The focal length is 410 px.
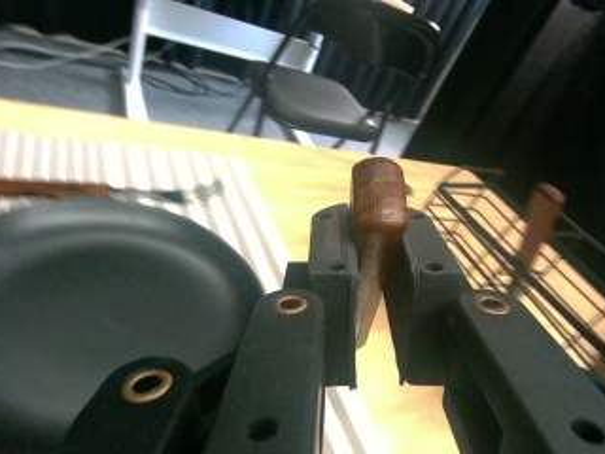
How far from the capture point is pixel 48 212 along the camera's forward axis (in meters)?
0.309

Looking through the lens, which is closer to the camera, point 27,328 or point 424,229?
point 424,229

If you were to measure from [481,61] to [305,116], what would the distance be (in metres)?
0.738

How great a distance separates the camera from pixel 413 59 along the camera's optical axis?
1.118 m

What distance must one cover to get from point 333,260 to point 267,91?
116.1 centimetres

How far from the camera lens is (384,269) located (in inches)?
3.65

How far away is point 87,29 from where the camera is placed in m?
1.923

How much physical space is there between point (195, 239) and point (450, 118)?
1.430m

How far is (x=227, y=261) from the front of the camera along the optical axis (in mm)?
339

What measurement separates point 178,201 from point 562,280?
1.783 feet

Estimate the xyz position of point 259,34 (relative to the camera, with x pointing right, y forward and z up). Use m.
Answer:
(-0.191, 1.880, 0.875)

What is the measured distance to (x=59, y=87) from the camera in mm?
1626

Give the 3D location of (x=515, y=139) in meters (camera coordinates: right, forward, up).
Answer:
(0.781, 1.454, 0.323)

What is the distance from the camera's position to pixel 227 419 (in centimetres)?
4.9

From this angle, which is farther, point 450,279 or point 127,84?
point 127,84

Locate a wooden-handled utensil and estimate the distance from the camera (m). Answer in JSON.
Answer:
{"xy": [379, 203], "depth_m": 0.088}

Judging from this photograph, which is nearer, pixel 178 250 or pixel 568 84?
pixel 178 250

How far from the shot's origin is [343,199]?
52.9cm
